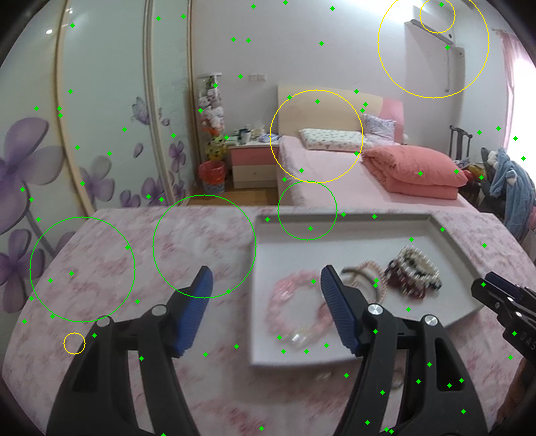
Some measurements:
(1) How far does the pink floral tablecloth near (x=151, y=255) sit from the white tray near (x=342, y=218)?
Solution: 11.6 inches
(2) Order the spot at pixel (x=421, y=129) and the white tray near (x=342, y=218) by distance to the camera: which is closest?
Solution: the white tray near (x=342, y=218)
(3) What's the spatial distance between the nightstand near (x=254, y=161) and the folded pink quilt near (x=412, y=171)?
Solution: 53.2 inches
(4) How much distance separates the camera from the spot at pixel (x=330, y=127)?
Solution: 76.3 inches
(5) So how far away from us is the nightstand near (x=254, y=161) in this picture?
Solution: 73.8 inches
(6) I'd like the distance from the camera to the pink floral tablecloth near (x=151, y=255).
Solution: 10.7 inches
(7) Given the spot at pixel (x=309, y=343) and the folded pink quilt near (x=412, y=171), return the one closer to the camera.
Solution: the spot at pixel (x=309, y=343)
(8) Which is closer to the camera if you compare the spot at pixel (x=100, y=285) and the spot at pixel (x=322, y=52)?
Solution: the spot at pixel (x=100, y=285)
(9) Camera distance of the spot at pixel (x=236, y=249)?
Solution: 11.2 inches
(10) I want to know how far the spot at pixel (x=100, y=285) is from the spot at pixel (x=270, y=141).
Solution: 72.6 inches
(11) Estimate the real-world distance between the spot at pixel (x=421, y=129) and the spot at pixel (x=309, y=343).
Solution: 115.0 inches
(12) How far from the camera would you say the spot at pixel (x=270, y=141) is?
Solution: 72.6 inches
